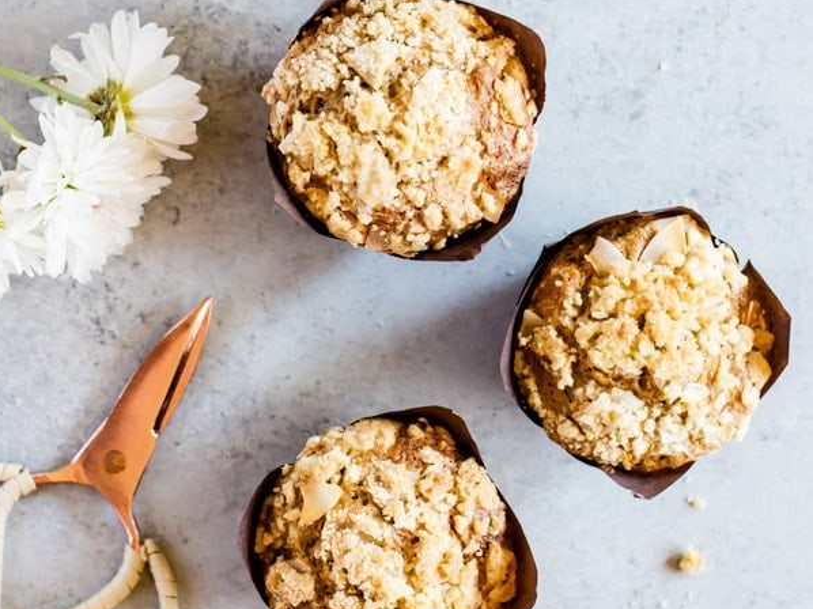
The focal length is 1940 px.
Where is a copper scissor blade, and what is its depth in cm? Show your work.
Position in the image: (137, 422)
Edges: (97, 490), (210, 298)
Size in the image = sqrt((210 - 97)^2 + (490 - 298)^2) = 223 px
Actual size: about 6.6 cm
Distance from the camera = focal length * actual size / size in the image = 1940 * 6.6 / 223 = 57.4 cm
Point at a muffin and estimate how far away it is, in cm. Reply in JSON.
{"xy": [389, 549], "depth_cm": 52.3}
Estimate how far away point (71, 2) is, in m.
0.592
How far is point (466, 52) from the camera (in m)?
0.526
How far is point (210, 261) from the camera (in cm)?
59.2
